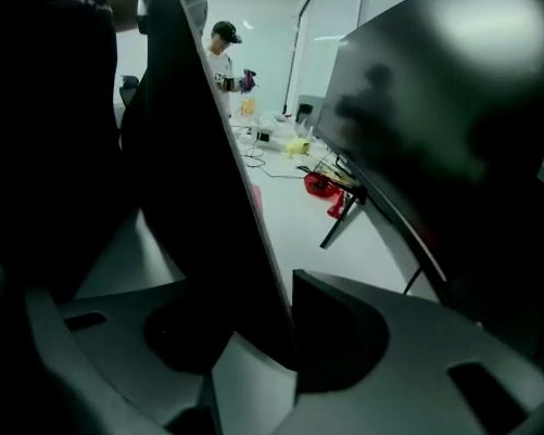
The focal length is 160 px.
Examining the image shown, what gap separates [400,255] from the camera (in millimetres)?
312

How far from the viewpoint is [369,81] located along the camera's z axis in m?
0.245

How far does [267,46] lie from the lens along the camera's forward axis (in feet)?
5.495

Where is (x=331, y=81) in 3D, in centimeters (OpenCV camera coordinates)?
(21.9, -46.9, 43.8)

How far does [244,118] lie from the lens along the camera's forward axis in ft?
2.744

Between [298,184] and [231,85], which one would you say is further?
[231,85]

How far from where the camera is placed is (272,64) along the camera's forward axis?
6.190 ft

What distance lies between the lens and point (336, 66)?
1.300ft

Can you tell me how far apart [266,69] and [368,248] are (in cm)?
288.5

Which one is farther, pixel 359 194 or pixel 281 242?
pixel 359 194

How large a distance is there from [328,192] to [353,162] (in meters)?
0.116

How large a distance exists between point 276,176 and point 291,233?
22.9cm

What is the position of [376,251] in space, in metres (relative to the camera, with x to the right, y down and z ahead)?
(0.219, 0.076, 0.317)

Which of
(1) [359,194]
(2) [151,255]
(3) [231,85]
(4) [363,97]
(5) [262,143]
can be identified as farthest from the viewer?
(3) [231,85]

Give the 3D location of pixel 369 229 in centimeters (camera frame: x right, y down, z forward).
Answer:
(23.4, 3.4, 36.5)

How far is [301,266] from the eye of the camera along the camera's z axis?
27.2 cm

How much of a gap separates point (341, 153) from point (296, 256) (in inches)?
11.03

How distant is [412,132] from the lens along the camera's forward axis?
0.555 feet

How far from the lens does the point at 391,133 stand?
0.689 ft

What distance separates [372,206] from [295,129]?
0.562 meters

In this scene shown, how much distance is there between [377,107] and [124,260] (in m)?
0.518

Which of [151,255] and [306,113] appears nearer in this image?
[151,255]

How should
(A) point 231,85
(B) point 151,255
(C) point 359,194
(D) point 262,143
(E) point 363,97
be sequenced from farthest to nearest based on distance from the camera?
1. (A) point 231,85
2. (D) point 262,143
3. (C) point 359,194
4. (E) point 363,97
5. (B) point 151,255
